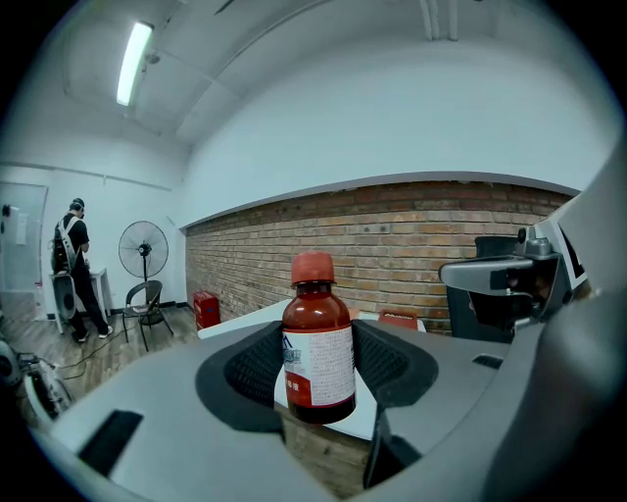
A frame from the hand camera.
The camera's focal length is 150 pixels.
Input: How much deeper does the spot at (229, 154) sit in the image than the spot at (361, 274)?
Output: 49.4cm
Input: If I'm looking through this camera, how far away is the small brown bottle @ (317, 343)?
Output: 7.1cm
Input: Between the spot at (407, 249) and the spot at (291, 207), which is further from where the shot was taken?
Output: The spot at (291, 207)
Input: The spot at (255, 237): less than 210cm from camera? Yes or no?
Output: Yes
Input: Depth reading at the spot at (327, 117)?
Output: 71.8cm
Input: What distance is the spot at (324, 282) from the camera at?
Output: 9.4cm
